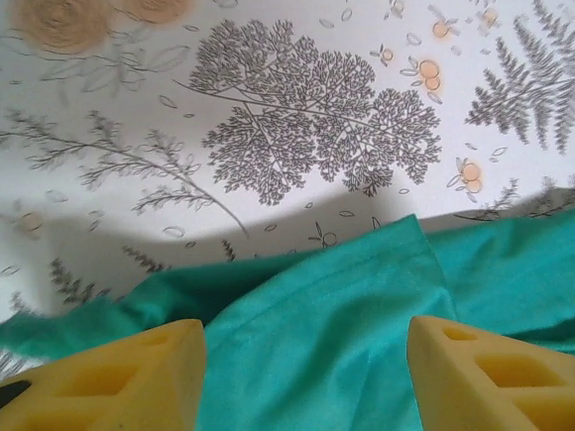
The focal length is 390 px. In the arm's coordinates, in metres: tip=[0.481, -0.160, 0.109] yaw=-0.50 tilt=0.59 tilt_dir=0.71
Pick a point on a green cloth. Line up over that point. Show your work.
Green cloth: pixel (306, 327)
Going straight down, the gripper lands at: (269, 294)
Error right in the picture ≈ 0.017 m
Error up in the picture ≈ -0.016 m
Picture right, in the arm's axes = (cos(yaw), sin(yaw)) = (cos(-0.50), sin(-0.50)) = (0.878, -0.479)
Picture up, in the arm's axes = (-sin(yaw), cos(yaw)) = (0.479, 0.878)
Move = error right × picture right + error up × picture up = 0.017 × (0.878, -0.479) + (-0.016) × (0.479, 0.878) = (0.007, -0.022) m
Target = tip + move = (0.481, -0.160) + (0.007, -0.022) = (0.488, -0.182) m
Length of the move = √(0.007² + (-0.022)²) = 0.023 m
Lined up already (within 0.02 m)? 0.023 ≥ 0.02, so no
